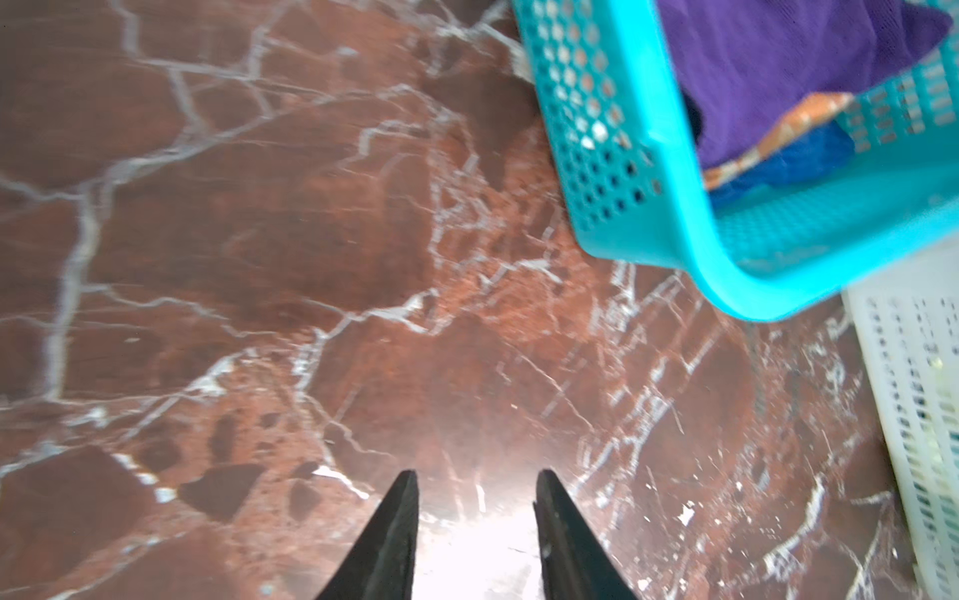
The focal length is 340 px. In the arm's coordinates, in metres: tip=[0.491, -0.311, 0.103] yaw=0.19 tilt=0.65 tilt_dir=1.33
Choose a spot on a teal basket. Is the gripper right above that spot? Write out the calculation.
Teal basket: at (614, 157)
Going straight down, the gripper lands at: (423, 423)
Gap right in the picture ≈ 0.069 m
Gap up in the picture ≈ 0.113 m
Picture right, in the arm's axes = (cos(yaw), sin(yaw)) = (cos(0.19), sin(0.19)) = (0.982, 0.189)
Picture up, in the arm's axes = (-sin(yaw), cos(yaw)) = (-0.189, 0.982)
Move = gap right · picture right + gap up · picture up = 0.069 · (0.982, 0.189) + 0.113 · (-0.189, 0.982) = (0.046, 0.124) m
Goal = tip + move = (0.491, -0.311) + (0.046, 0.124) = (0.537, -0.187) m
Length of the move = √(0.046² + 0.124²) = 0.132 m
Lined up (within 0.02 m)? 0.132 ≥ 0.02, so no
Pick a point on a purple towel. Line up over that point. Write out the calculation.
Purple towel: at (757, 53)
Going straight down, the gripper lands at: (423, 423)
Gap right in the picture ≈ 0.191 m
Gap up in the picture ≈ 0.204 m
Picture right, in the arm's axes = (cos(yaw), sin(yaw)) = (cos(0.19), sin(0.19)) = (0.982, 0.189)
Picture up, in the arm's axes = (-sin(yaw), cos(yaw)) = (-0.189, 0.982)
Move = gap right · picture right + gap up · picture up = 0.191 · (0.982, 0.189) + 0.204 · (-0.189, 0.982) = (0.149, 0.236) m
Goal = tip + move = (0.491, -0.311) + (0.149, 0.236) = (0.640, -0.075) m
Length of the move = √(0.149² + 0.236²) = 0.279 m
Lined up already (within 0.02 m)? 0.279 ≥ 0.02, so no
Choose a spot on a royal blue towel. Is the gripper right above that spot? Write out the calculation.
Royal blue towel: at (820, 153)
Going straight down, the gripper lands at: (423, 423)
Gap right in the picture ≈ 0.313 m
Gap up in the picture ≈ 0.180 m
Picture right, in the arm's axes = (cos(yaw), sin(yaw)) = (cos(0.19), sin(0.19)) = (0.982, 0.189)
Picture up, in the arm's axes = (-sin(yaw), cos(yaw)) = (-0.189, 0.982)
Move = gap right · picture right + gap up · picture up = 0.313 · (0.982, 0.189) + 0.180 · (-0.189, 0.982) = (0.273, 0.236) m
Goal = tip + move = (0.491, -0.311) + (0.273, 0.236) = (0.764, -0.075) m
Length of the move = √(0.273² + 0.236²) = 0.361 m
Lined up (within 0.02 m)? 0.361 ≥ 0.02, so no
